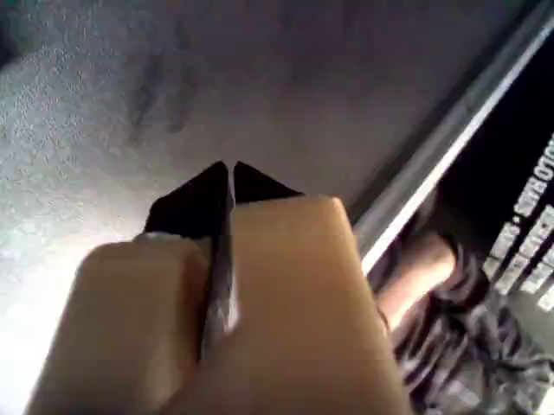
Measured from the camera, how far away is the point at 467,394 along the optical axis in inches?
30.82

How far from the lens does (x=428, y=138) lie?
393mm

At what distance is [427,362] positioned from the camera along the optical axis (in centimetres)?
79.2

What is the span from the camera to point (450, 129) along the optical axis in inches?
15.39

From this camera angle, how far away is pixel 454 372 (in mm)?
792

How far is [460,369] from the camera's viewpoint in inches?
31.22

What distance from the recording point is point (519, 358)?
806 millimetres

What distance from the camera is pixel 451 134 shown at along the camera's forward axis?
39.0 centimetres

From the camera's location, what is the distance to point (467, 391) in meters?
0.783

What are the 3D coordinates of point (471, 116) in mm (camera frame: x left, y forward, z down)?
(-167, 395, -98)
